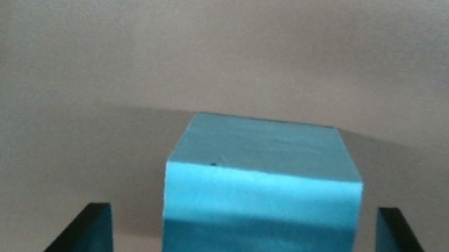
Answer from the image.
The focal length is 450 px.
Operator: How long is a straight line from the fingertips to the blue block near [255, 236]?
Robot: The fingertips are 0.9 in from the blue block near [255, 236].
